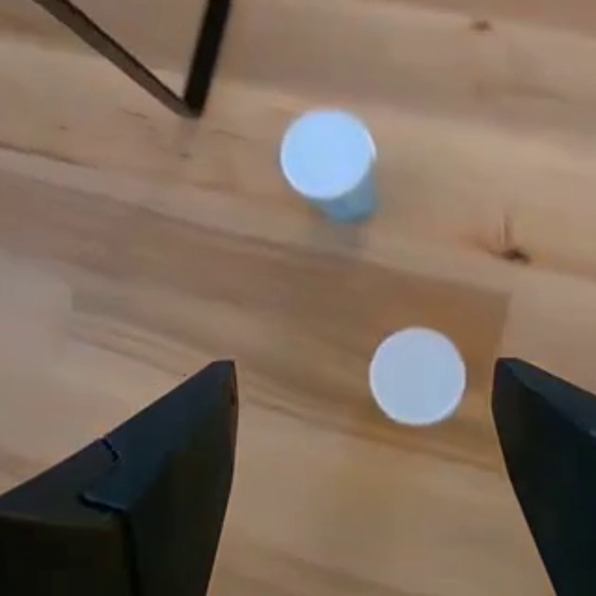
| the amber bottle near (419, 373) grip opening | 3 cm |
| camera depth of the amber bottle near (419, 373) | 16 cm |
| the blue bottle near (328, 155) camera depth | 17 cm |
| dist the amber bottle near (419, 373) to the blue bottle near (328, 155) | 7 cm |
